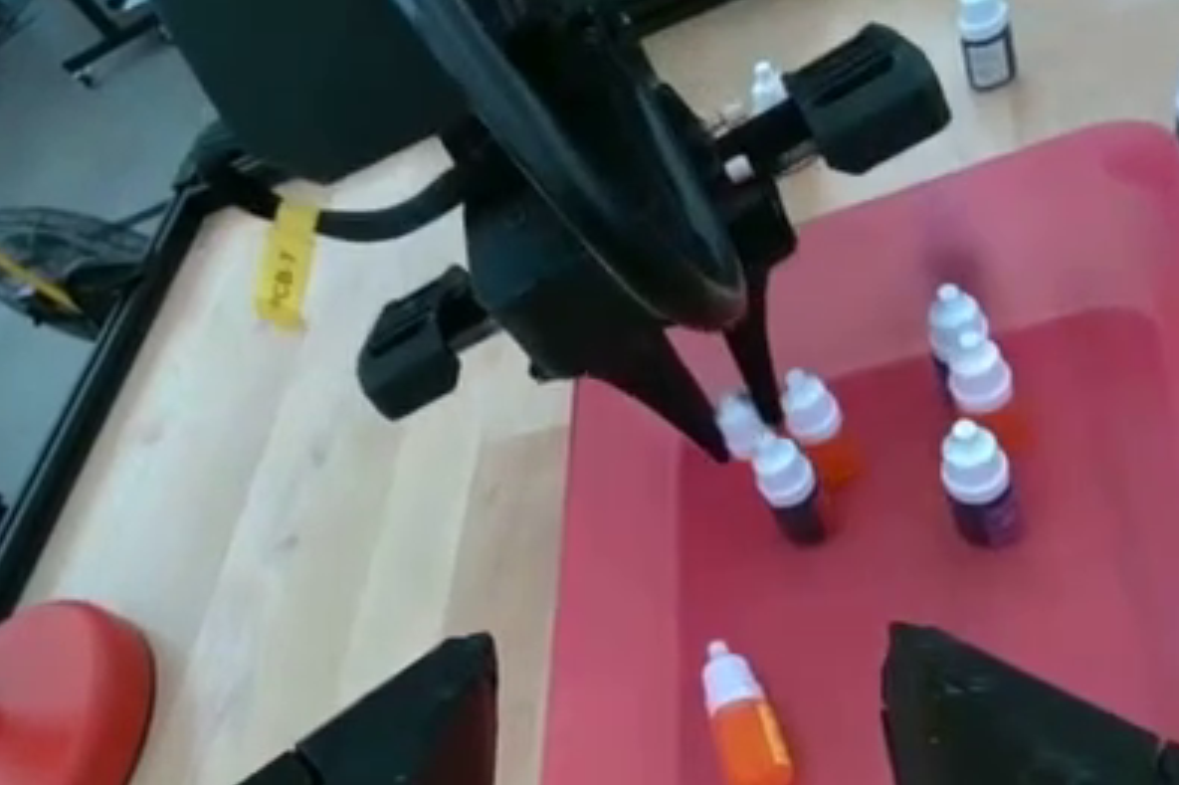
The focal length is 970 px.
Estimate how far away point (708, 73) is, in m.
0.54
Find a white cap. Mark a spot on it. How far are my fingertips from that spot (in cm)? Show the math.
Where the fingertips would meet: pixel (682, 655), depth: about 11.0 cm
White cap: pixel (974, 458), depth: about 27.2 cm
Forward = object depth - fingertip depth = 27.2 - 11.0 = 16.2 cm
Right of the fingertips: about 9.7 cm
Down from the fingertips: about -2.7 cm
Straight-line distance = sqrt(forward^2 + right^2 + down^2) = sqrt(16.2^2 + 9.7^2 + (-2.7)^2) = 19.1 cm
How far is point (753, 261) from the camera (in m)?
0.28
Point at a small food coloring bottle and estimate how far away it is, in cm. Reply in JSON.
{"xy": [747, 732], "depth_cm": 28.5}
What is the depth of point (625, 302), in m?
0.22
